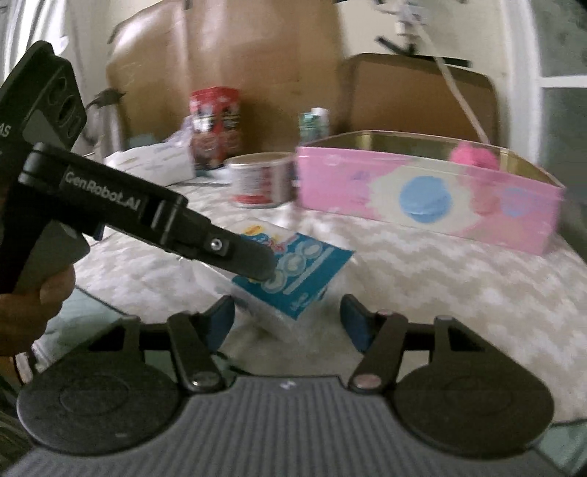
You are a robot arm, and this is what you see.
> Give an estimate of the distance between the point at (424,77) and the point at (389,195). [metres] No need to be exact.
0.38 m
> How far from the camera would you say the point at (215,202) is in metres? No need to be exact.
0.33 m
> Tell me the distance from the viewpoint to the point at (502,329). [metres] No need to be exact.
0.12 m
> what depth is the point at (110,81) at
[metres] No need to be exact.
0.64 m
> Calculate the distance from the point at (110,81) to the point at (502,329). [metres] No need to be exact.
1.06 m
> Distance of the point at (389,195) from camera < 0.6 m? True or false?
true
